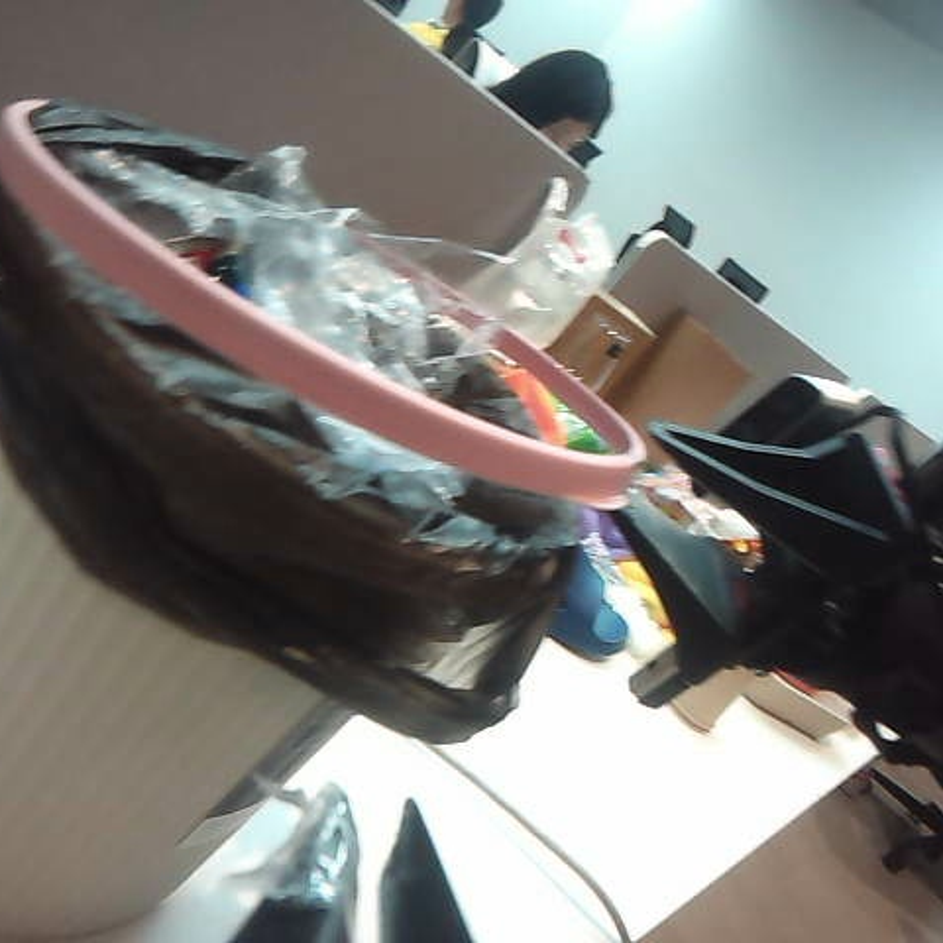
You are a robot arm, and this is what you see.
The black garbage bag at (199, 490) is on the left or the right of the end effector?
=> left
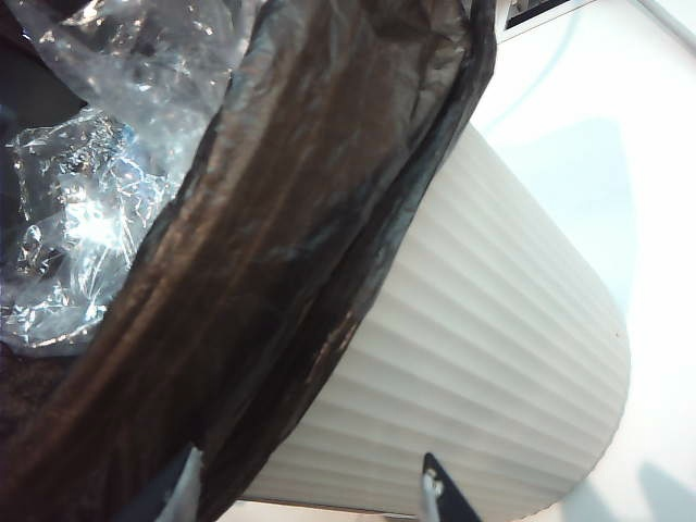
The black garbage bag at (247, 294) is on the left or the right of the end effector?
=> left
